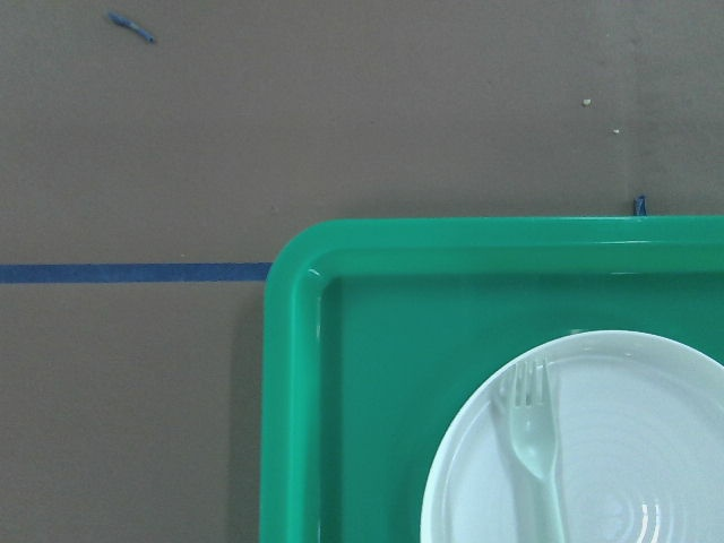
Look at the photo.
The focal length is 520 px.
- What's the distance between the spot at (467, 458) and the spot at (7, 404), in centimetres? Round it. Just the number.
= 23
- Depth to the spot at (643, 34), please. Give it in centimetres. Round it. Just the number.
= 29
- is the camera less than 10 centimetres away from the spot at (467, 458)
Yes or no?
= No.
